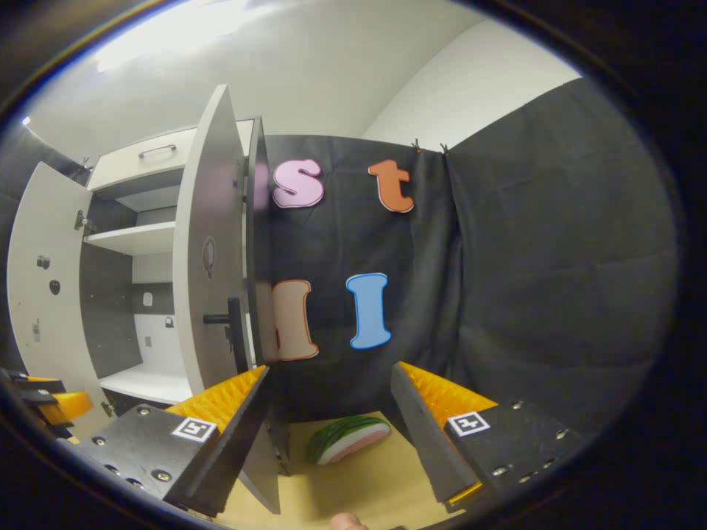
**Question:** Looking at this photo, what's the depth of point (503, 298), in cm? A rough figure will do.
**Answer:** 76 cm.

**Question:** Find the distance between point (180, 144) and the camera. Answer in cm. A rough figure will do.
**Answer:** 39 cm.

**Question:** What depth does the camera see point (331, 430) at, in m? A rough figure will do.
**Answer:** 0.51 m.

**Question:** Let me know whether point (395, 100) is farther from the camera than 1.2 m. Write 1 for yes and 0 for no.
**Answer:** 1

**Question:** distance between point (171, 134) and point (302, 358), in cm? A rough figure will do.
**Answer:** 88 cm.

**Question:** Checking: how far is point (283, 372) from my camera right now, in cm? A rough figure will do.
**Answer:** 70 cm.

